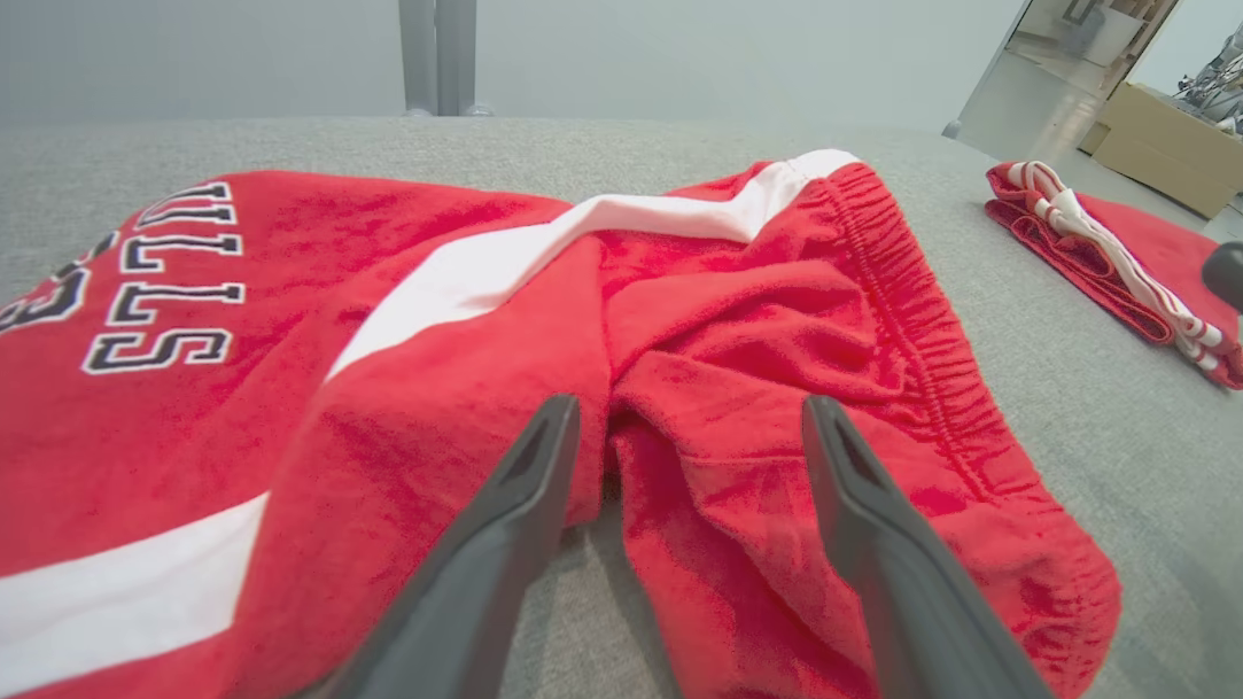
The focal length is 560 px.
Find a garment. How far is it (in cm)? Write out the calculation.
Position in the image: (1127, 256)
Edge pixels: (988, 174), (1238, 326)
Apparent size = √((1238 - 988)² + (326 - 174)²) = 293 px
Physical size ≈ 17.3 cm
Depth = focal length · physical size / apparent size = 560 · 17.3 / 293 = 33.1 cm
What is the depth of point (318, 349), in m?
0.130
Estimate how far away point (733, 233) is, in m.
0.166
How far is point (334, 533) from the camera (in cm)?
10.7
